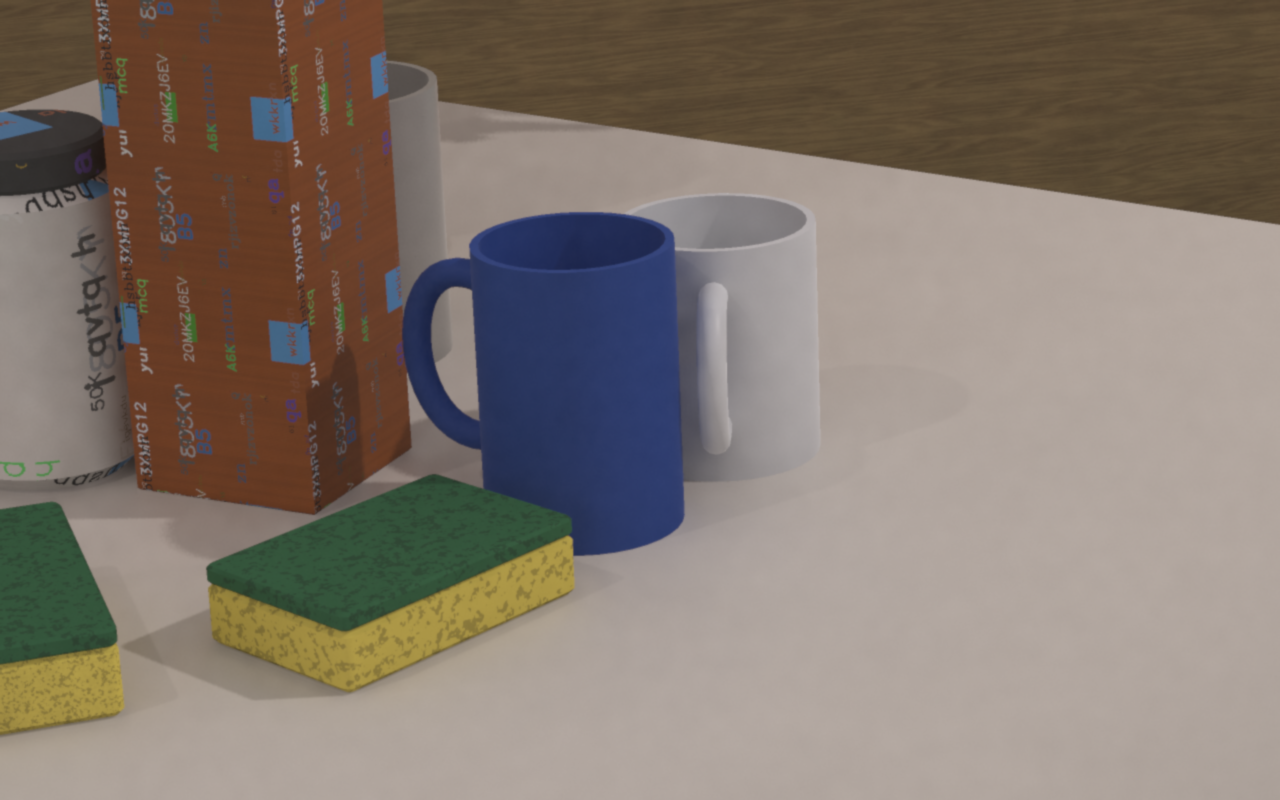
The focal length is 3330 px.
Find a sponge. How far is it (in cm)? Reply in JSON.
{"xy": [390, 580], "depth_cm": 101.3}
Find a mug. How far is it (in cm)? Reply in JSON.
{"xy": [744, 332], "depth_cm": 113.5}
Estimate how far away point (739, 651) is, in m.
1.018
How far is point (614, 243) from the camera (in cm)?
112.2
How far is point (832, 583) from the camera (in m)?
1.065
